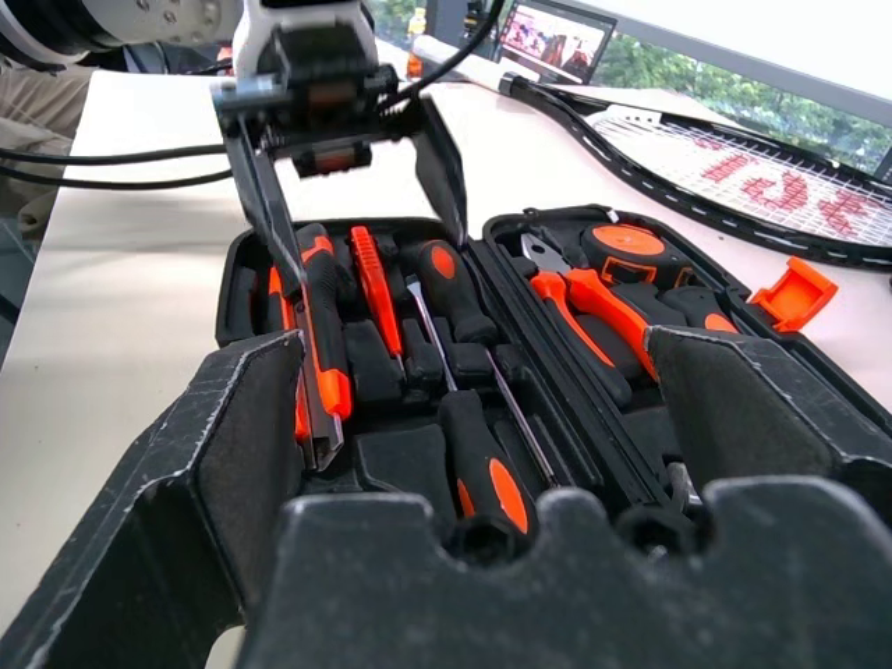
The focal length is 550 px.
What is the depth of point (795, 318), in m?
0.300
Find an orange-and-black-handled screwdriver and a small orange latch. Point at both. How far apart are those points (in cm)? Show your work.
Orange-and-black-handled screwdriver: pixel (372, 278), depth ≈ 29.1 cm
Small orange latch: pixel (803, 289), depth ≈ 30.3 cm
Difference across the image ≈ 23.7 cm
Depth difference = 30.3 − 29.1 = 1.2 cm
Total distance = √(difference across the image² + depth difference²) = √(23.7² + 1.2²) = 23.7 cm
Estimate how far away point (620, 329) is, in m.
0.289
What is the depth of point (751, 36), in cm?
79.9
